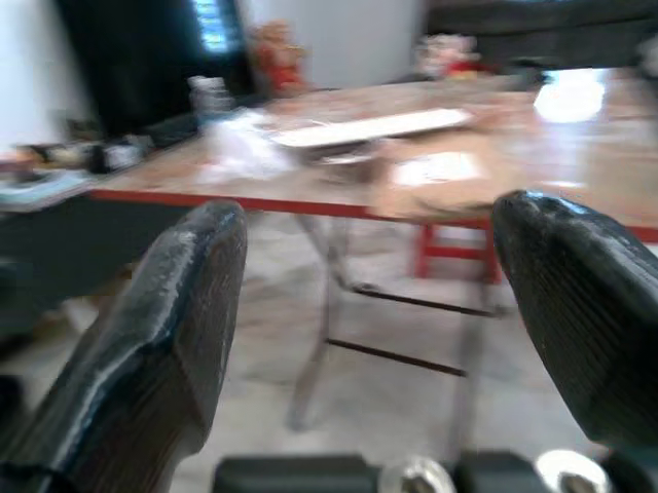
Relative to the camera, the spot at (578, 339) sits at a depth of 6.8 cm.
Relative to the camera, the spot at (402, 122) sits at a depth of 65.5 cm.
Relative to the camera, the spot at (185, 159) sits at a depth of 81.5 cm.
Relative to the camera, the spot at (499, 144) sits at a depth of 58.9 cm.
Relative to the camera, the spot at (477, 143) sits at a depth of 59.8 cm.
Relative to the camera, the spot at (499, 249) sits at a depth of 10.1 cm.
